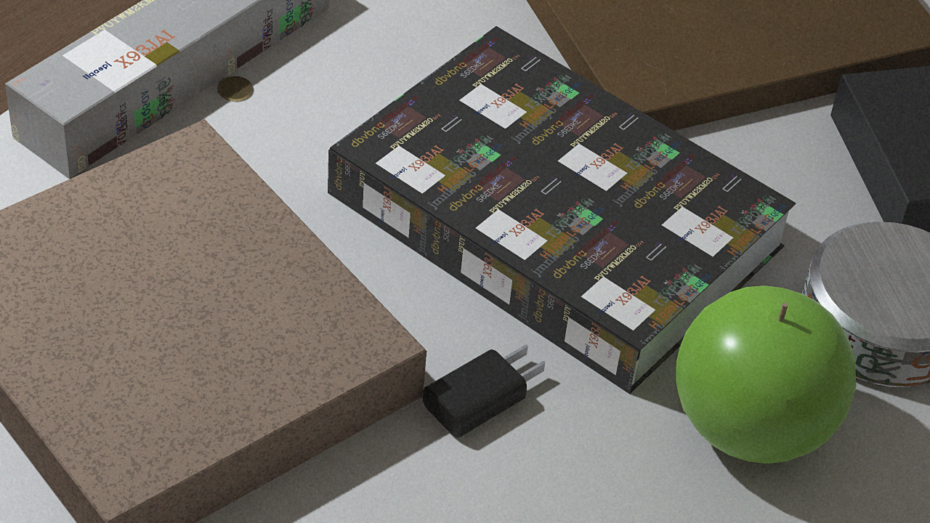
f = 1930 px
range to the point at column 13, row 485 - 0.86 m
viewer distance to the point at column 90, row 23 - 2.01 m
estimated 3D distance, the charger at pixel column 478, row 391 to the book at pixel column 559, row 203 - 0.12 m
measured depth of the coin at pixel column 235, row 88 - 1.04 m
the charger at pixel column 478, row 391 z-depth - 0.89 m
